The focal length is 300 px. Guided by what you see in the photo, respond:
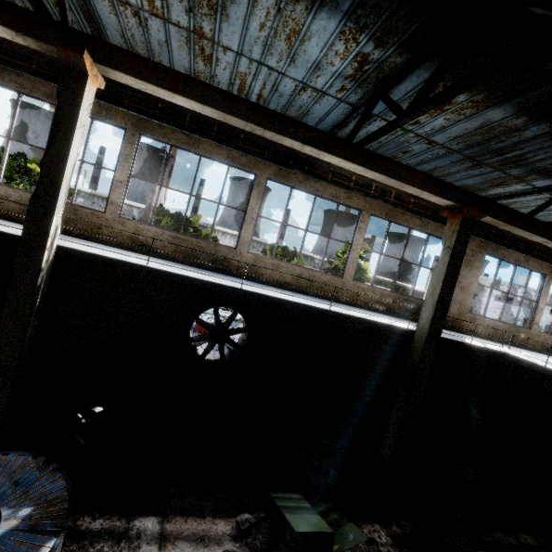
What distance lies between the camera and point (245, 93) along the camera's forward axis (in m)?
8.64

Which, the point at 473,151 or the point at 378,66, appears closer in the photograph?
the point at 378,66

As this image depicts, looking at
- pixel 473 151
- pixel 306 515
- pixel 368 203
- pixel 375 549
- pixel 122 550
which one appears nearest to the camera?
pixel 122 550

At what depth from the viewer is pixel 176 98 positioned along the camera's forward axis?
6.31m

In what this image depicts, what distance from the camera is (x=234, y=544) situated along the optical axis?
531cm

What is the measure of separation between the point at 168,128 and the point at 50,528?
9.27 meters

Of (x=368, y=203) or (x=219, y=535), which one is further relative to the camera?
(x=368, y=203)

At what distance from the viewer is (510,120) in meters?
6.99

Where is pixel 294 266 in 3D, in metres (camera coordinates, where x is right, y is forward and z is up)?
(0.64, 10.50, 0.36)

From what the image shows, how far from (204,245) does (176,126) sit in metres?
3.70

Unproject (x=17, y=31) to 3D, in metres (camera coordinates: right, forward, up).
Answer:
(-4.81, 5.29, 4.56)

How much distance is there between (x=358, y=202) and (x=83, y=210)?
29.6 feet

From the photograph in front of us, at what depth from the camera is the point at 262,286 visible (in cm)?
964

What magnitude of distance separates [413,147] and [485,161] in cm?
215

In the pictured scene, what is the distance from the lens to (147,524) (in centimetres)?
520

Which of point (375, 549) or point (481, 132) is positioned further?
point (481, 132)

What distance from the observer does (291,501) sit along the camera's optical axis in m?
5.90

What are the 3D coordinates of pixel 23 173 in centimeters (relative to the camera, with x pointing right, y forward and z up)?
(-1903, 2176, 781)

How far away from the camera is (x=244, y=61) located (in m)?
7.25

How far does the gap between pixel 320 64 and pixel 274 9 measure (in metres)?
1.58

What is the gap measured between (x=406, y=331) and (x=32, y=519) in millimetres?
8986

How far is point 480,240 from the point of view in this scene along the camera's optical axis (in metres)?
12.5

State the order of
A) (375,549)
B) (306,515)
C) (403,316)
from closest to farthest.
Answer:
(306,515), (375,549), (403,316)
